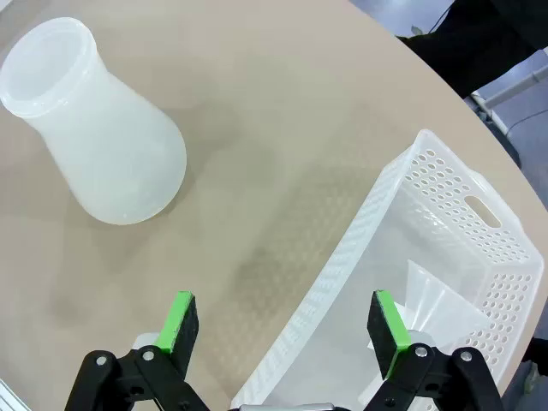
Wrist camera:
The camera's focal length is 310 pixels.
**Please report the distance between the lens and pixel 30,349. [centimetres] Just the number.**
21.0

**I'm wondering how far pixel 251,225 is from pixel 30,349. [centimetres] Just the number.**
25.2

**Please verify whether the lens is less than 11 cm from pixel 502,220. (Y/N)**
N

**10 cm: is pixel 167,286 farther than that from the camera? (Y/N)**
Y

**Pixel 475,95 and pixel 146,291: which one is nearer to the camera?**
pixel 146,291

